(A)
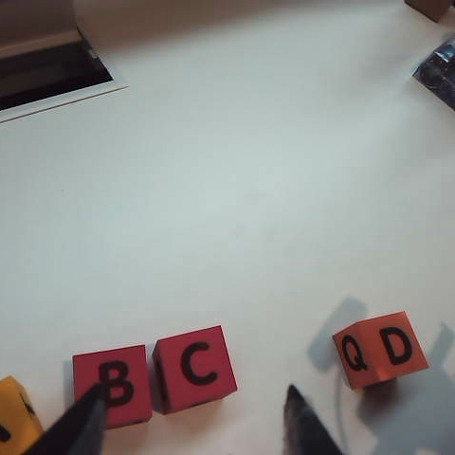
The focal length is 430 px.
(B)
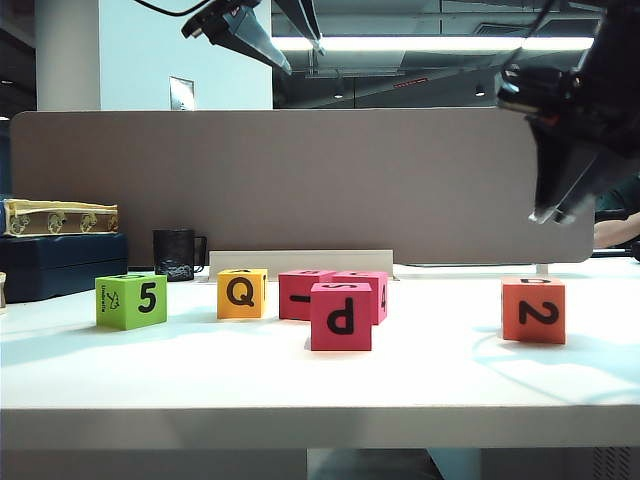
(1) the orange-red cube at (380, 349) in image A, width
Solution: 7.1 cm
